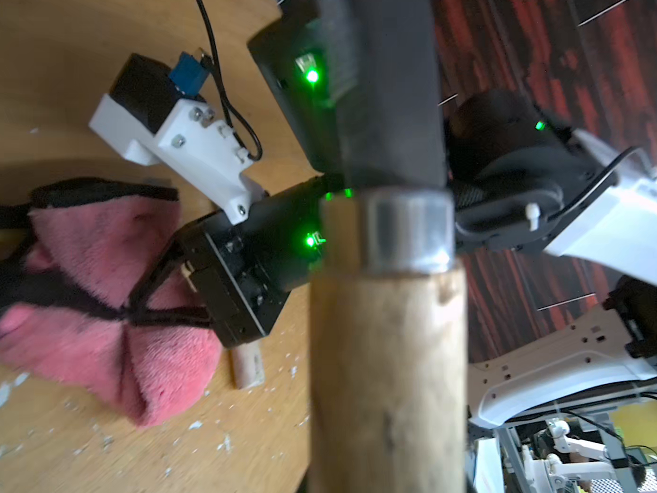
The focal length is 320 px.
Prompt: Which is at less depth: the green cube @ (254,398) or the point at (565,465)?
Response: not in this picture

